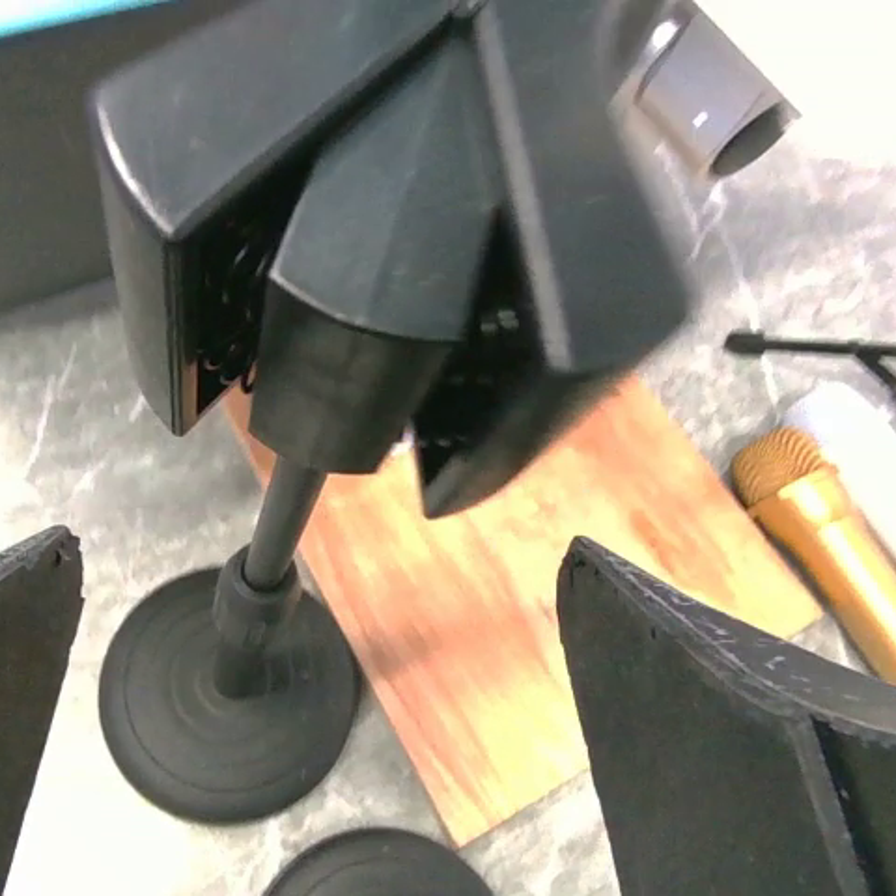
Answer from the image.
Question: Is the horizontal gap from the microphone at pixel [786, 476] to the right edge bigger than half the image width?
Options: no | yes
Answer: no

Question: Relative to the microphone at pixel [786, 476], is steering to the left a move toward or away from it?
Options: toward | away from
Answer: away from

